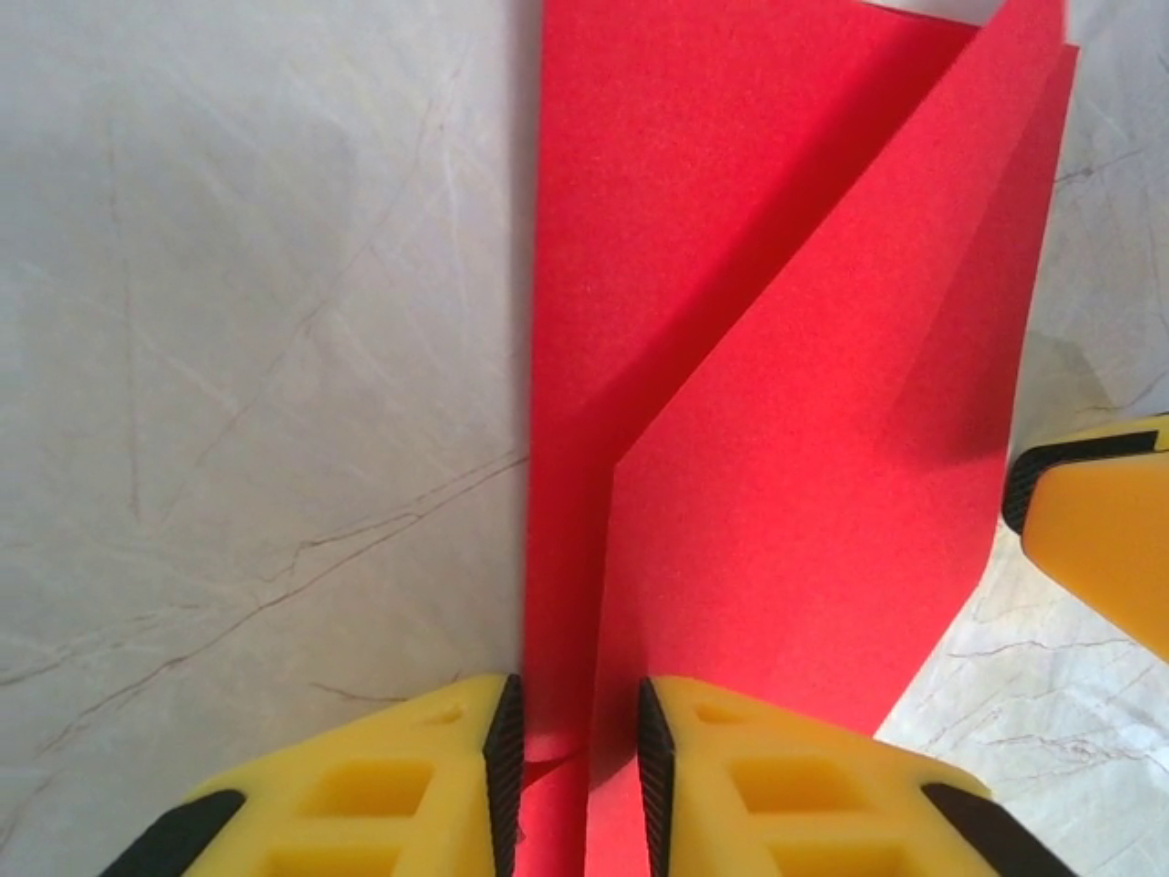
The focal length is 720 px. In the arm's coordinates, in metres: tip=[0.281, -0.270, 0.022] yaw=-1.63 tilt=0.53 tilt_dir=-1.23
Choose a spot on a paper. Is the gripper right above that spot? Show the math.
Paper: at (797, 190)
Spot straight below the gripper: (568, 699)
Offset right in the picture ≈ 0.033 m
Offset up in the picture ≈ 0.066 m
Picture right, in the arm's axes = (cos(yaw), sin(yaw)) = (cos(-1.63), sin(-1.63)) = (-0.059, -0.998)
Picture up, in the arm's axes = (-sin(yaw), cos(yaw)) = (0.998, -0.059)
Move = offset right * picture right + offset up * picture up = 0.033 * (-0.059, -0.998) + 0.066 * (0.998, -0.059) = (0.064, -0.037) m
New position = tip + move = (0.281, -0.270) + (0.064, -0.037) = (0.345, -0.307) m
Length of the move = sqrt(0.064^2 + (-0.037)^2) = 0.074 m
Lined up (within 0.02 m)? 0.074 >= 0.02, so no
